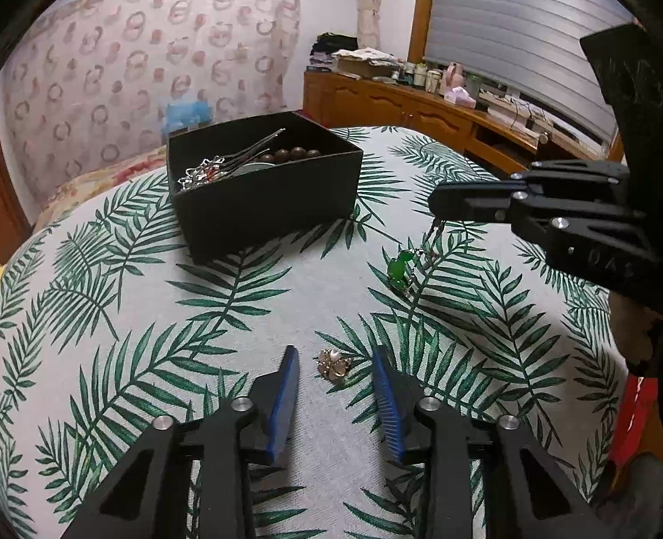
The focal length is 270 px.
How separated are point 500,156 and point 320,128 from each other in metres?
1.144

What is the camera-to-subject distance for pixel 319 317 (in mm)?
146

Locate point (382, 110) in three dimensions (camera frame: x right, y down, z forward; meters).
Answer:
(0.300, -0.969, 1.402)

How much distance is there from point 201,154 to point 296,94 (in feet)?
7.215

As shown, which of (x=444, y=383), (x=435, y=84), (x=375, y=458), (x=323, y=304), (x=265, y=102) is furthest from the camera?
(x=265, y=102)

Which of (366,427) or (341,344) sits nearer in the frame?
(366,427)

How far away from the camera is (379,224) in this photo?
209mm

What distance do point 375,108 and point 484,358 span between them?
1688mm

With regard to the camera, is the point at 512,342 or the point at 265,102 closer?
the point at 512,342

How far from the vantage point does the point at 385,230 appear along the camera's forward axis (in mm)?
204

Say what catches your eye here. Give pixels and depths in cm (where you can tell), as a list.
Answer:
- green pendant necklace [400,269]
- wooden dresser [424,107]: 117.4 cm
- leaf-print tablecloth [205,295]: 15.0 cm
- black open box [267,199]: 15.9 cm
- small gold brooch [334,365]: 12.5 cm

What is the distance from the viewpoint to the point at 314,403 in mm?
113

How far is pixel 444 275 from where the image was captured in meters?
0.177

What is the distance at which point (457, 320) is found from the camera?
0.498 ft

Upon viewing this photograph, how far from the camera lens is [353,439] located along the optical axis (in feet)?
0.336

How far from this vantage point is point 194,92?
145.2 centimetres

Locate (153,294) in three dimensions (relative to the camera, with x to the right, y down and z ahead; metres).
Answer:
(-0.115, 0.014, 0.145)

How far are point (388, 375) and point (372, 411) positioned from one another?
3.0 cm
